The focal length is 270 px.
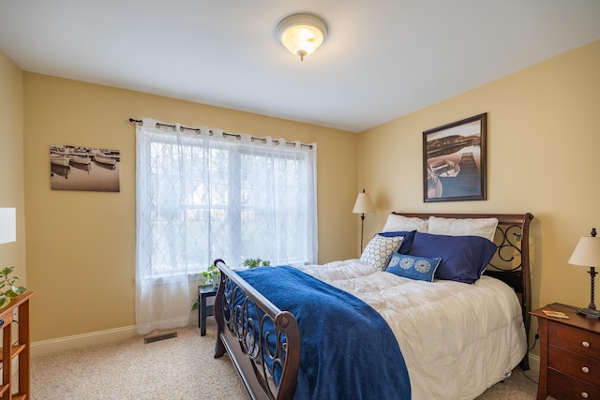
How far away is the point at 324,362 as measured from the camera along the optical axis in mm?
1179

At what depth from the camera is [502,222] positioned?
239 centimetres

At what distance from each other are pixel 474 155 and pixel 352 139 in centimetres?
189

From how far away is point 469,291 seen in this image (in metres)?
1.93

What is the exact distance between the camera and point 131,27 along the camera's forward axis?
6.06ft

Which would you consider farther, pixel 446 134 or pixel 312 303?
pixel 446 134

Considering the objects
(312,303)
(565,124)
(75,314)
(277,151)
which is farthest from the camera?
(277,151)

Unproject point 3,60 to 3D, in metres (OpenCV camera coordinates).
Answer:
(-2.35, -1.10, 2.10)

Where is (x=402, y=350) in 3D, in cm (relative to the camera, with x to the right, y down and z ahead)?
(54, 79, 139)

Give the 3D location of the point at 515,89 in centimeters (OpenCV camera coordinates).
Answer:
(196, -101, 242)

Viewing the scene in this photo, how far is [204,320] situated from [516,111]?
3612 millimetres

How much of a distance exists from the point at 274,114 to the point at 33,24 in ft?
7.42

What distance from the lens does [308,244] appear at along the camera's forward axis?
3711 millimetres

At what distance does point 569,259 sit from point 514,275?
517mm

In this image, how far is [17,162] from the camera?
2275mm

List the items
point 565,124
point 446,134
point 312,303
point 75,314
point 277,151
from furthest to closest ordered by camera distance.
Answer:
point 277,151
point 446,134
point 75,314
point 565,124
point 312,303

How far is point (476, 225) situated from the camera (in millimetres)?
2398

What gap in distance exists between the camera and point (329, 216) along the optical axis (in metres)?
3.98

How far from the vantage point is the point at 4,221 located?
4.81 ft

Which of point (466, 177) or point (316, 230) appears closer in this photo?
point (466, 177)

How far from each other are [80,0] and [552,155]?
3.56 metres

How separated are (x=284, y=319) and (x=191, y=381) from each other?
147 cm

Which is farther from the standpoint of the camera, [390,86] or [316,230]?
[316,230]
